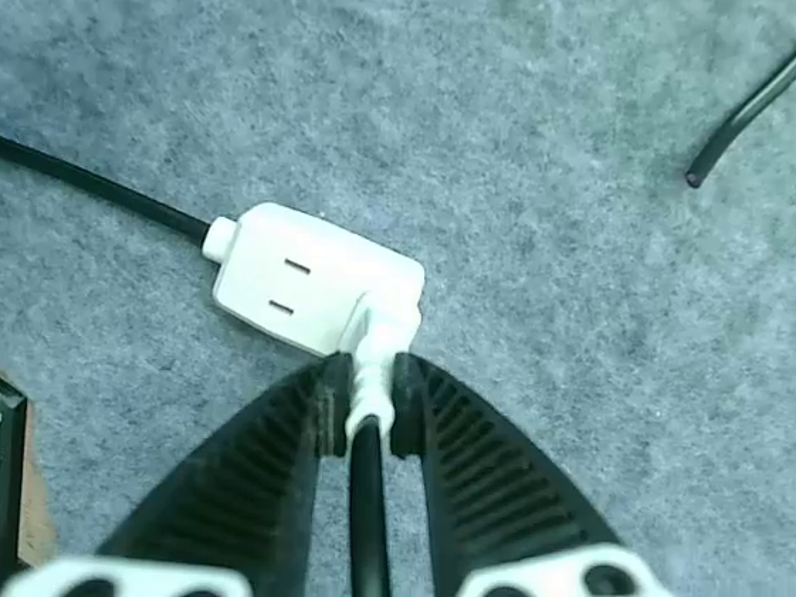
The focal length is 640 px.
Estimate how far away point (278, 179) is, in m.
0.17
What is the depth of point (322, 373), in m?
0.12
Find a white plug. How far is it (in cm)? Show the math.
Pixel: (294, 277)
Edges: (284, 339), (332, 224)
Size in pixels = sqrt((332 - 284)**2 + (339 - 224)**2) = 125 px
Physical size ~ 3.2 cm
Distance = focal length * physical size / size in pixels = 640 * 3.2 / 125 = 16.4 cm
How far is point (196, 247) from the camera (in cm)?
17.6
